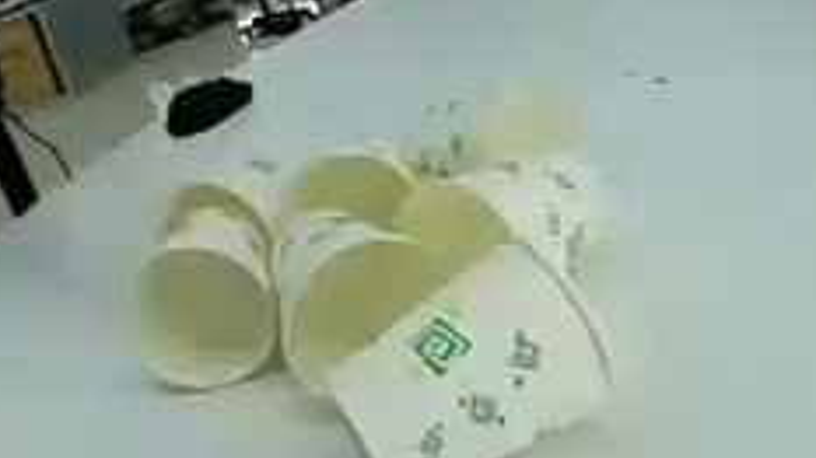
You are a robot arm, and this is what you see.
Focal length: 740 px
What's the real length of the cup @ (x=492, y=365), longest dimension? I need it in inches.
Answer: around 3.3 in
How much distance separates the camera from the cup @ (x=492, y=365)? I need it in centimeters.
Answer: around 22.5 cm
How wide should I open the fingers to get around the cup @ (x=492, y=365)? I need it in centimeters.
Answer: around 5.7 cm
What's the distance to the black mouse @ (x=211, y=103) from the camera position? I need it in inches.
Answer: around 27.6 in
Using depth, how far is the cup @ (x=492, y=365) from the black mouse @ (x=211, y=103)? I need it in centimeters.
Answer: around 54.3 cm
